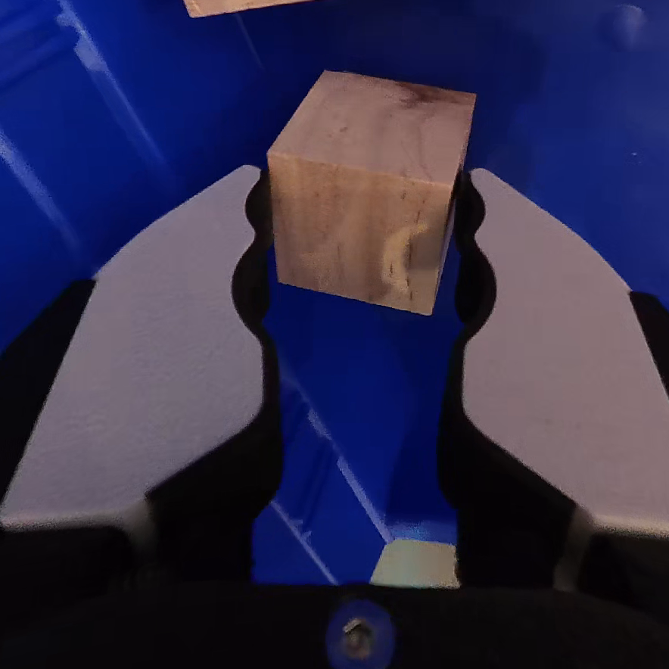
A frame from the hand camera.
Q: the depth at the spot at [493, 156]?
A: Close to 0.158 m.
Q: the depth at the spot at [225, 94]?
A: Close to 0.147 m.
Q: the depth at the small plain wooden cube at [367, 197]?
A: Close to 0.122 m.
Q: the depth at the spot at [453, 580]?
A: Close to 0.358 m.
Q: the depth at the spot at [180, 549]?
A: Close to 0.071 m.
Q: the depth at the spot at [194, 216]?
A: Close to 0.107 m.
